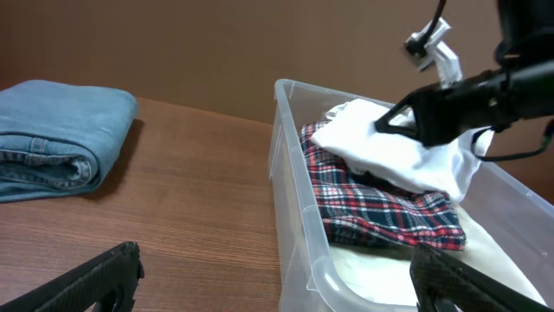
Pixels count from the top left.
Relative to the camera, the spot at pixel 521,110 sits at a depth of 260 millimetres.
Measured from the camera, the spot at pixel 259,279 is 286 millimetres away.
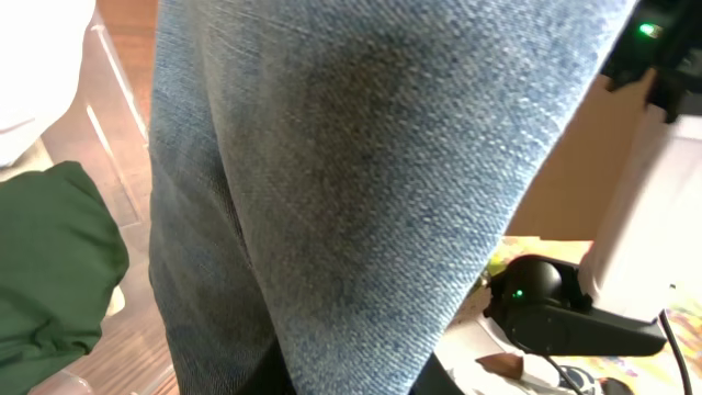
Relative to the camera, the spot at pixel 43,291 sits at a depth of 222 millimetres.
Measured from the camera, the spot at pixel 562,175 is 802 millimetres away.
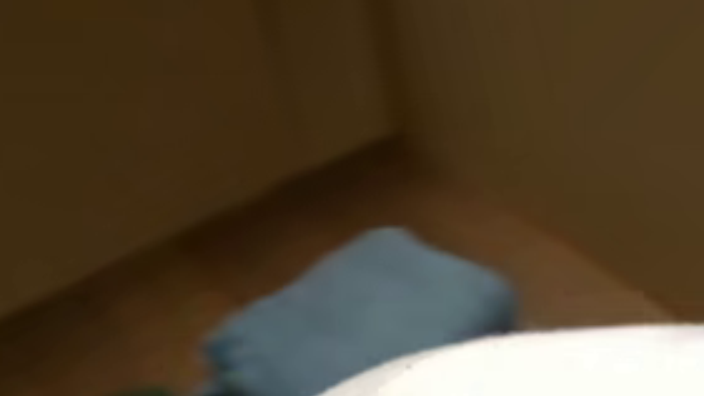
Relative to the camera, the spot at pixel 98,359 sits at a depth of 732 millimetres.
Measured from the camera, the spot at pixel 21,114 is 750 millimetres away.
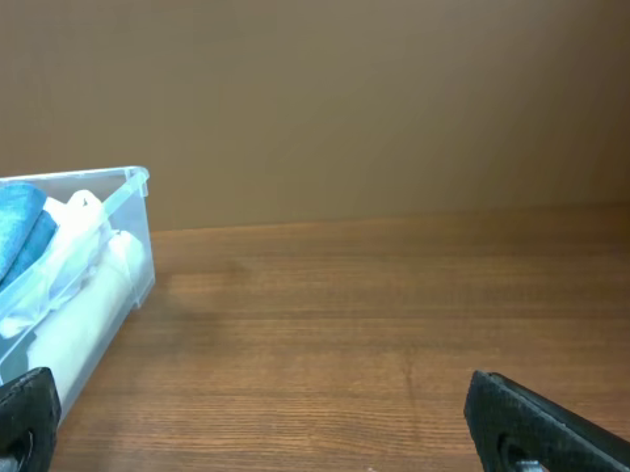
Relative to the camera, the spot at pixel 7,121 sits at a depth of 559 millimetres.
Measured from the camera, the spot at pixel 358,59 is 537 millimetres away.
